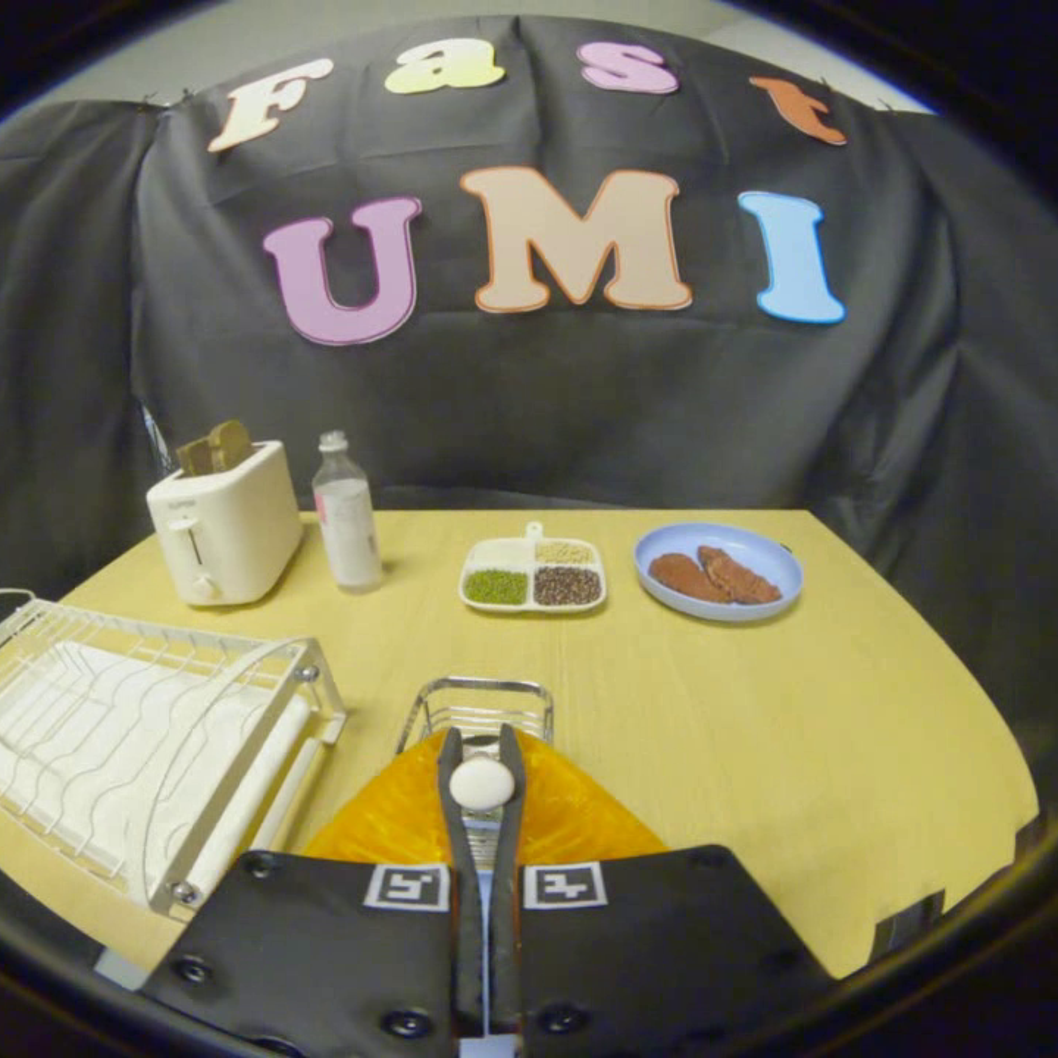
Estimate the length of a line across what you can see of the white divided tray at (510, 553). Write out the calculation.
Actual size ≈ 15.7 cm
Edges: (463, 567), (603, 567)
Size in the image = 603 - 463 = 140 px
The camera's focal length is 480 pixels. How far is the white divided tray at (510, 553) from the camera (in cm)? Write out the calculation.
Distance from the camera = focal length · actual size / size in the image = 480 · 15.7 / 140 = 53.8 cm
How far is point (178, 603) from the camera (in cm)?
52.1
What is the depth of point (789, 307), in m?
0.577
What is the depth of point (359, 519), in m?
0.508
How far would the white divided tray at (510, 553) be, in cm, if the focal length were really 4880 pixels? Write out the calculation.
Distance from the camera = focal length · actual size / size in the image = 4880 · 15.7 / 140 = 547.3 cm
